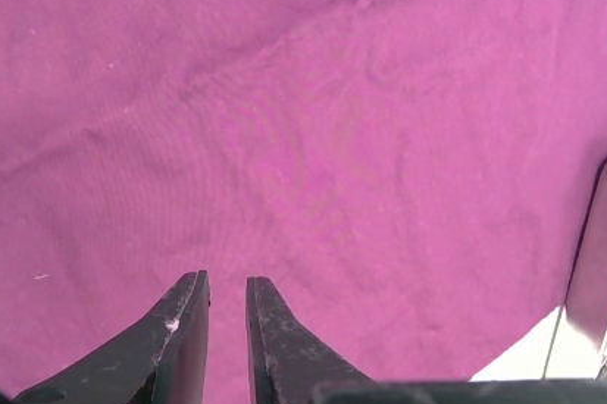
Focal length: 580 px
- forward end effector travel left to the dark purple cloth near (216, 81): 17.9 centimetres
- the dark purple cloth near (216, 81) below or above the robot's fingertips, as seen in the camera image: above
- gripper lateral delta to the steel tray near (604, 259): right by 29.1 centimetres
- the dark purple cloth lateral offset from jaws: left by 1.1 centimetres
